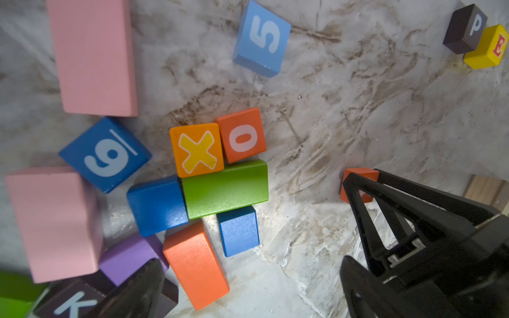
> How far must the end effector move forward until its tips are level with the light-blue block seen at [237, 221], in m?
Looks like 0.039m.
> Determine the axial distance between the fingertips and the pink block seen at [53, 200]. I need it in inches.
Approximately 0.5in.
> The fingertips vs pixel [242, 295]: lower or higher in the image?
The fingertips are higher in the image.
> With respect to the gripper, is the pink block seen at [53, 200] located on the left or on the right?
Left, that's it.
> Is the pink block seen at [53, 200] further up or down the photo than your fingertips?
In the photo, the pink block seen at [53, 200] appears further up.
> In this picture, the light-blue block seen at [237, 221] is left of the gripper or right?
Left, that's it.
